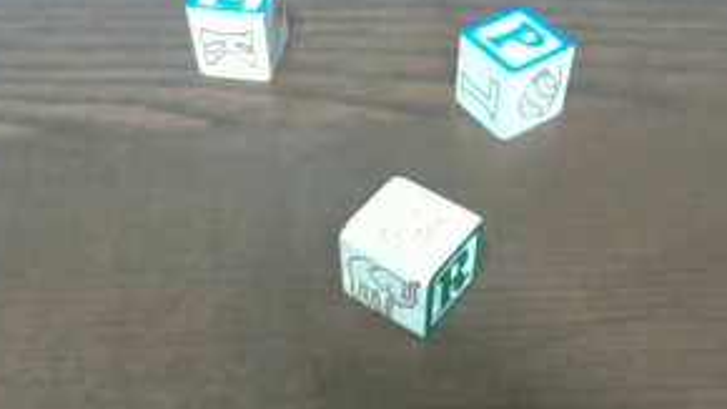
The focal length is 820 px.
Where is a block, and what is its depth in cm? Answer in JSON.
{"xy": [414, 237], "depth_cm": 22.8}
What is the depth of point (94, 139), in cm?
29.2
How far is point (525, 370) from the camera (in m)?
0.24
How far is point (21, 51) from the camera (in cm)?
32.0
